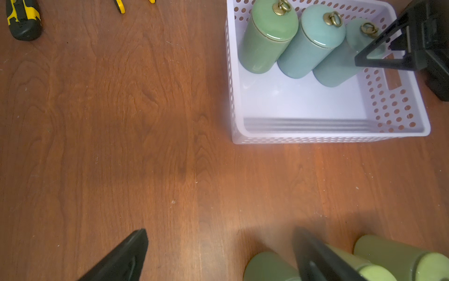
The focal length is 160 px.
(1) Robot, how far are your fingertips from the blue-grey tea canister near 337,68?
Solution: That's about 35.5 centimetres.
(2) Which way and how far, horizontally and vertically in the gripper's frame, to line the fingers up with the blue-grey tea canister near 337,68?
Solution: You'd move 22.3 centimetres right and 7.2 centimetres up.
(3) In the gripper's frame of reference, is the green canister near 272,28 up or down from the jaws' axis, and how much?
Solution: The gripper should go 12.6 centimetres up.
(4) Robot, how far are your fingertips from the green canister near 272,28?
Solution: That's about 26.9 centimetres.
